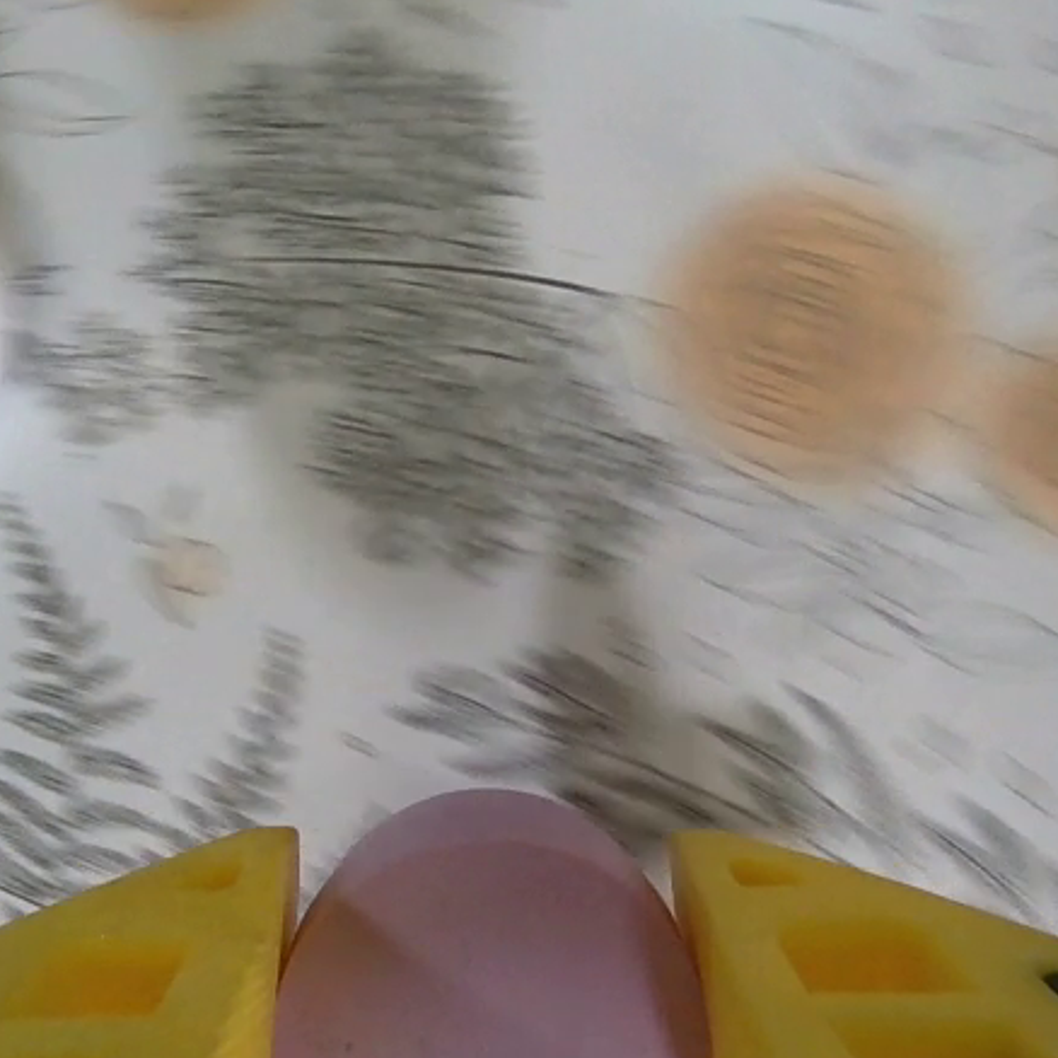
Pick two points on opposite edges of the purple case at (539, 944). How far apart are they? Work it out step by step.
Real size ≈ 3.3 cm
Endpoints: (298, 944), (684, 944)
Size in the image = 684 - 298 = 386 px
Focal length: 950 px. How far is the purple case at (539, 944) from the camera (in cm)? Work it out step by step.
Depth = focal length · real size / size in the image = 950 · 3.3 / 386 = 8.1 cm
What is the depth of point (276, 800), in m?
0.129
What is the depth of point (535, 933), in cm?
7.9
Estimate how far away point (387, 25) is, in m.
0.132
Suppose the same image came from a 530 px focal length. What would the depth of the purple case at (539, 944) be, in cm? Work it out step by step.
Depth = focal length · real size / size in the image = 530 · 3.3 / 386 = 4.5 cm
